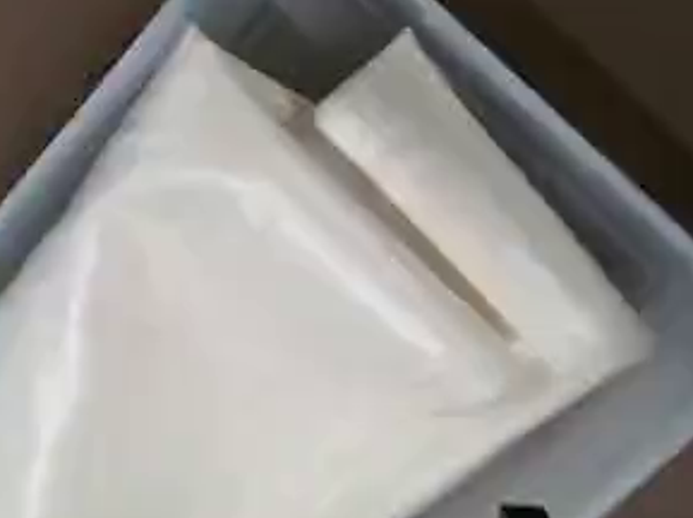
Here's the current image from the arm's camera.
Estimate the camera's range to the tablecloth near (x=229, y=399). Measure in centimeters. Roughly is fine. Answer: 39
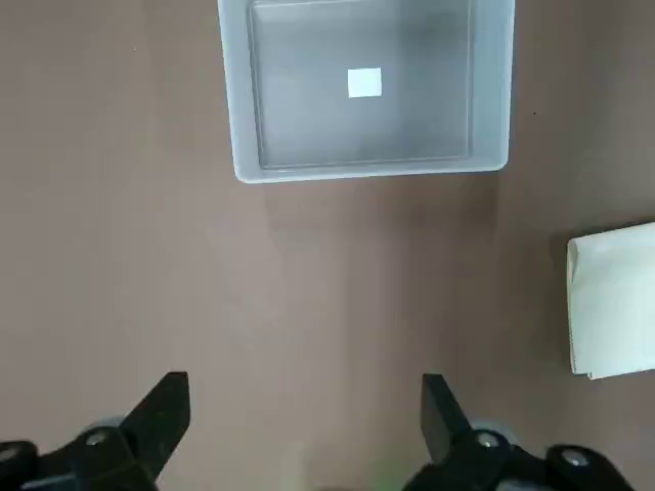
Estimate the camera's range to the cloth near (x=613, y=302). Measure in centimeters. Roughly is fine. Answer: 58
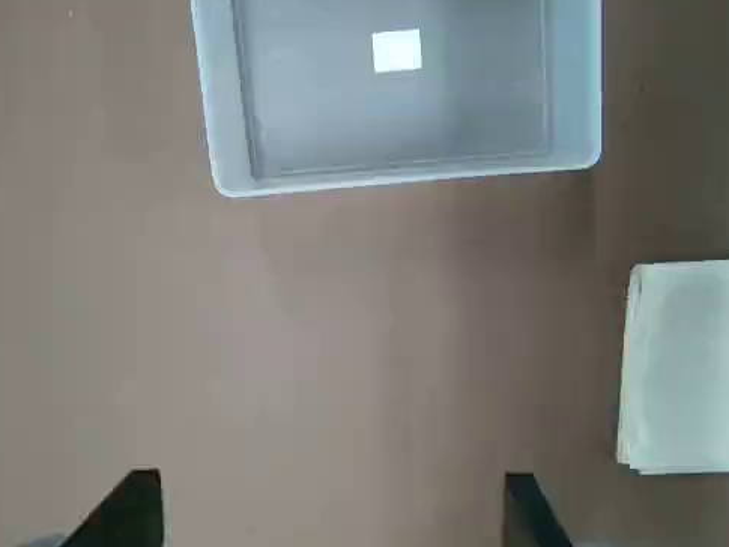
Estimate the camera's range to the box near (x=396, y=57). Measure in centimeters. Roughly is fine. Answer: 57
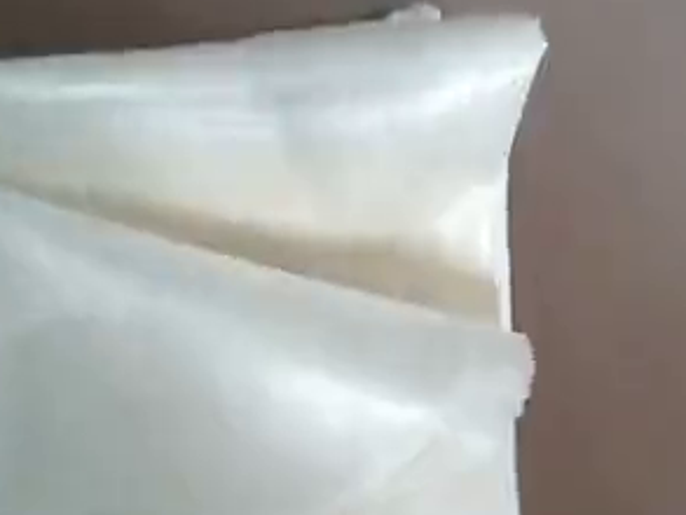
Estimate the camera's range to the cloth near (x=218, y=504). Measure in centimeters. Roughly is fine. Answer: 23
